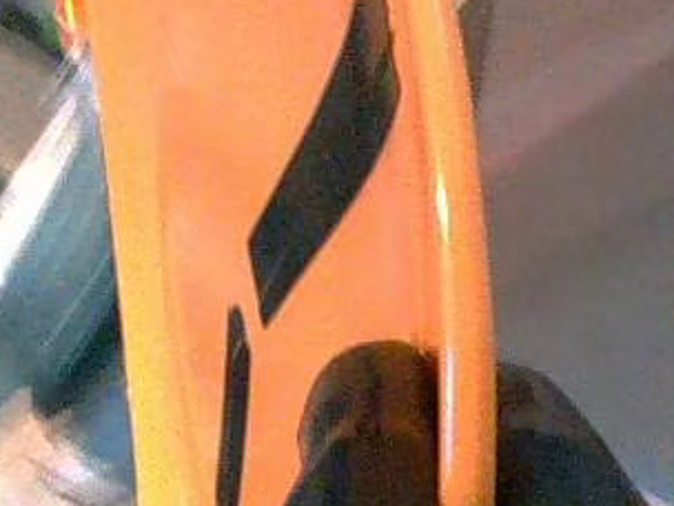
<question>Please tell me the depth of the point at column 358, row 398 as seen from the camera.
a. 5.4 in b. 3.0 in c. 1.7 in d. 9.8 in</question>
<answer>b.</answer>
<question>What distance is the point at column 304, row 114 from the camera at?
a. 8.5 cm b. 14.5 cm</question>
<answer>b.</answer>
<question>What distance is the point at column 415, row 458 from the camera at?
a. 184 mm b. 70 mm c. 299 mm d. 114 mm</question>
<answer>b.</answer>
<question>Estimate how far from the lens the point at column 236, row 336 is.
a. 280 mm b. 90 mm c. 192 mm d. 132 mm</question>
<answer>c.</answer>
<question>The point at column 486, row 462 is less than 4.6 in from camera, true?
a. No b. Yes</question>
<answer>b.</answer>
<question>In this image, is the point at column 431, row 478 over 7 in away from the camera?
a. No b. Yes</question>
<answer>a.</answer>
